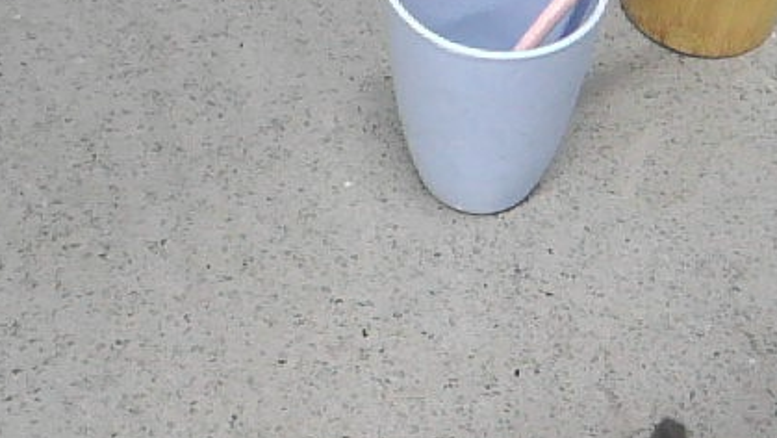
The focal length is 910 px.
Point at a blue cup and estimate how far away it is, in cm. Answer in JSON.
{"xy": [484, 108], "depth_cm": 31.5}
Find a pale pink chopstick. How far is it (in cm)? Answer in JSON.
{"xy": [538, 28], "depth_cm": 31.8}
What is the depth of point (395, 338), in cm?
35.9
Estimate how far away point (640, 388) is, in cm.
35.9
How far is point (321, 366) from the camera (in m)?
0.350
